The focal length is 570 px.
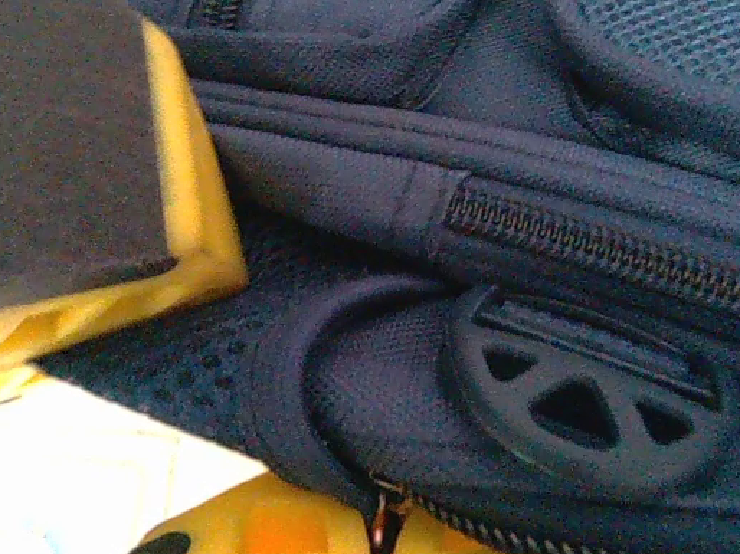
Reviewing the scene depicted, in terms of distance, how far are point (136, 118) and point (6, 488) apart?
14.3 cm

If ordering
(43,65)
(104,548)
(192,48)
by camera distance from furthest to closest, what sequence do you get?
(104,548)
(192,48)
(43,65)

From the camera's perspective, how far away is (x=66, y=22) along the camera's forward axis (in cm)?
6.1

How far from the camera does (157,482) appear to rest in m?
0.156

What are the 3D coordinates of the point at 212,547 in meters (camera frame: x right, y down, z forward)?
(-0.017, 0.029, 0.062)

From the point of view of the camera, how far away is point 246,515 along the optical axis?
6.9 cm

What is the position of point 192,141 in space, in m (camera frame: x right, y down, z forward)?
(-0.023, -0.017, 0.071)

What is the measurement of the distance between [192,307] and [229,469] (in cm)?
8.9

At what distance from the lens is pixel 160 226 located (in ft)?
0.202

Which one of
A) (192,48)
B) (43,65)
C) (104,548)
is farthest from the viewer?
(104,548)

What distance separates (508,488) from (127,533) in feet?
0.422

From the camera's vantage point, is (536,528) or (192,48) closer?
(536,528)

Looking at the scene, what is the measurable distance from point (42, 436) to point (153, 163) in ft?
0.443

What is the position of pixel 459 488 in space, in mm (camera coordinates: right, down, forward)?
(10, 23, 63)

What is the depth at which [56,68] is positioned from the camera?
0.190 feet

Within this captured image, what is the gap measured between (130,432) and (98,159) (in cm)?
12.4

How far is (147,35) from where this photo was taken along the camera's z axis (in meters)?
0.071

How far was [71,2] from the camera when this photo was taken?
0.063 metres

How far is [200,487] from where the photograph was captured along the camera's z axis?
0.154m

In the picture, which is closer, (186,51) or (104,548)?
(186,51)

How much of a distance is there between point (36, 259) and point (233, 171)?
45mm

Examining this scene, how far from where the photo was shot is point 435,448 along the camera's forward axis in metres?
0.064
